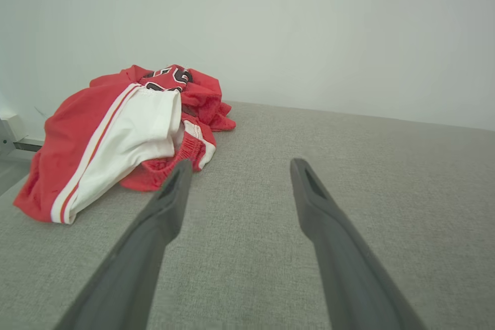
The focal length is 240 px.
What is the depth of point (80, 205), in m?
0.229
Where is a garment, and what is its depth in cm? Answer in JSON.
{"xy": [113, 124], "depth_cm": 25.0}
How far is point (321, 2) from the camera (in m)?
0.516
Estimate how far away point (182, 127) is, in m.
0.282
